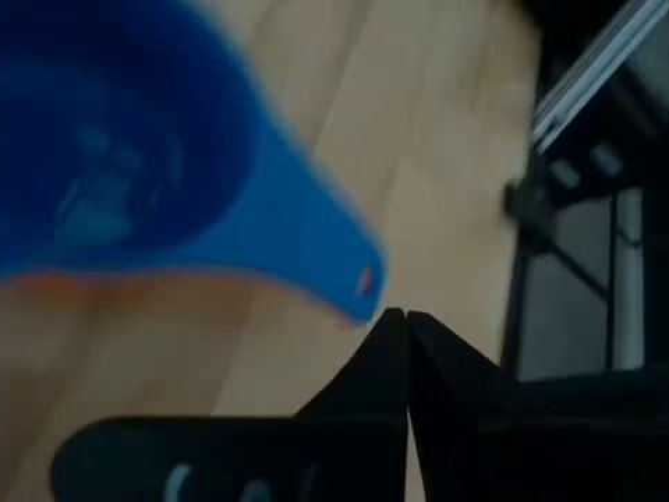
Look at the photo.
Depth of pixel [349, 135] from the viewer, in centimetres? Format: JSON -> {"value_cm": 22.4}
Tell me the distance between pixel [262, 59] and pixel [282, 56]. Measure in centimetres. Format: JSON -> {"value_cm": 1.1}
How far away from the viewer does pixel [421, 168] sit, in centimetres? Format: JSON -> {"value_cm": 25.0}
depth check: pixel [282, 56] vs pixel [528, 57], which is farther
Format: JSON -> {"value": "pixel [528, 57]"}
what is distance between pixel [349, 135] and pixel [41, 103]
Measure in centimetres. Format: JSON -> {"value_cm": 12.8}
For the log: distance between pixel [528, 57] and pixel [552, 340], in centimetres? Format: JSON -> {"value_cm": 22.6}
